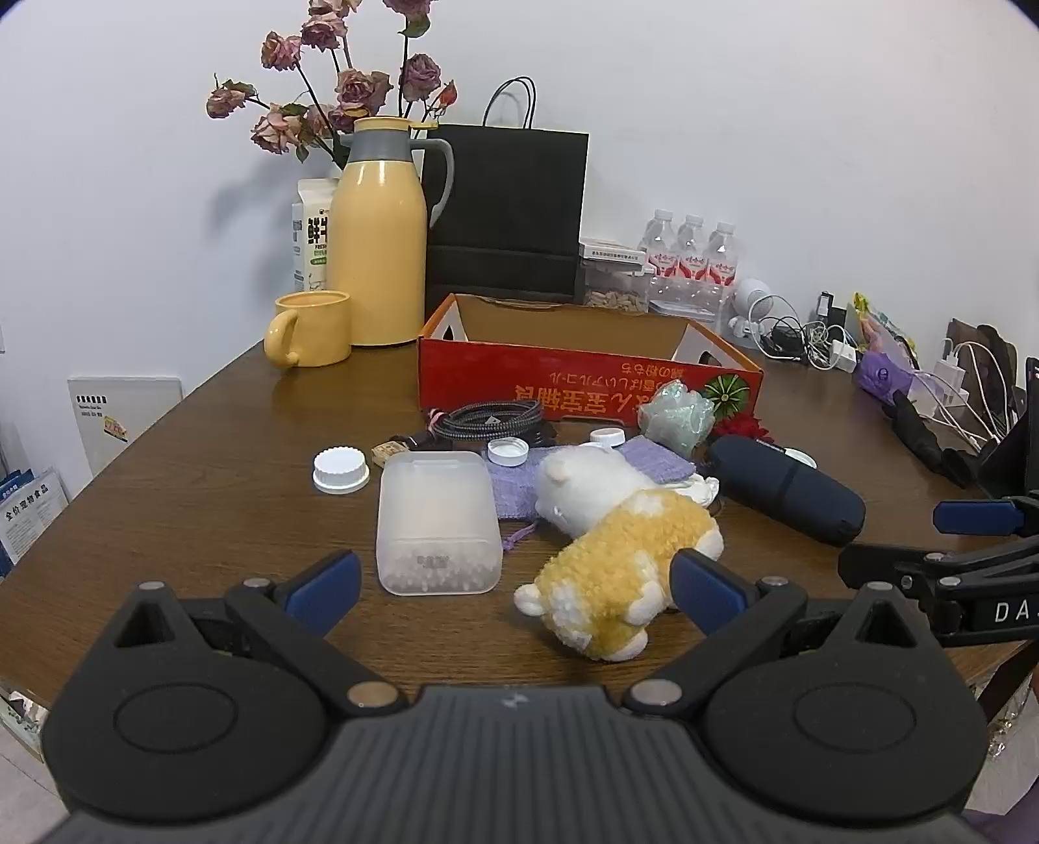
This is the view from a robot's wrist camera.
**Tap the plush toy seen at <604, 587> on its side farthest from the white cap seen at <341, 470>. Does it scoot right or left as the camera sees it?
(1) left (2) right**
1

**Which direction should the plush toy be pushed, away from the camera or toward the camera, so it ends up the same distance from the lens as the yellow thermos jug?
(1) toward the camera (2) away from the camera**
2

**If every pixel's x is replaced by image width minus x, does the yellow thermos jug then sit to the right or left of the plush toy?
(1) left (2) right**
2

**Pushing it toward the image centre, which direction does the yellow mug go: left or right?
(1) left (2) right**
2

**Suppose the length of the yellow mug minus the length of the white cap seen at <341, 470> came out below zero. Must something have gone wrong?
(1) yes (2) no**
1

